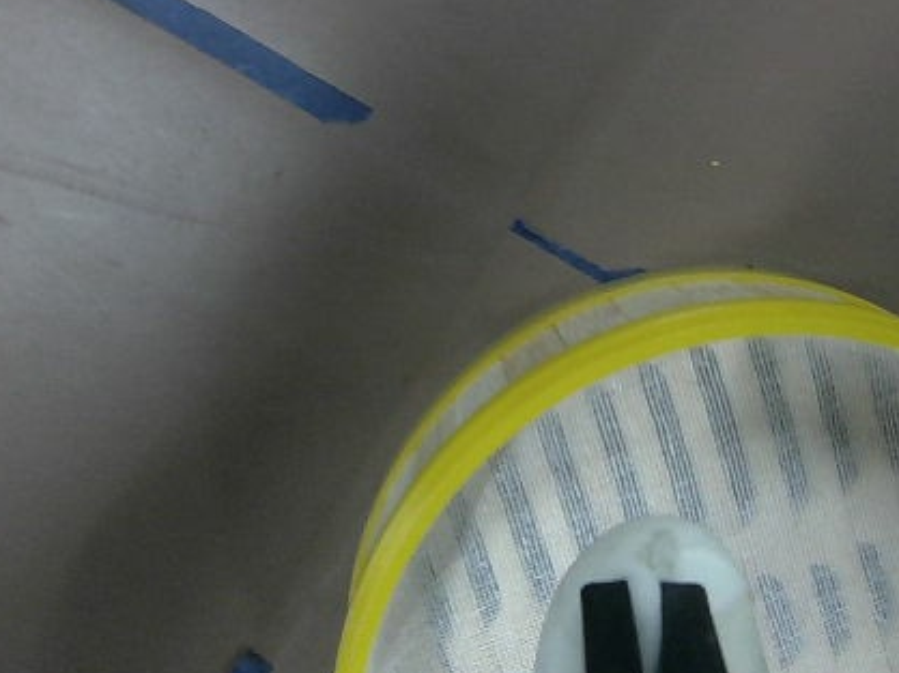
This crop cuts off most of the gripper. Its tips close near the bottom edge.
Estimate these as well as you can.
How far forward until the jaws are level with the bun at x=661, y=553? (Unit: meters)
Roughly 0.009 m.
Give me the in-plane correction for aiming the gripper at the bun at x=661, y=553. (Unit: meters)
Right 0.004 m; up 0.013 m.
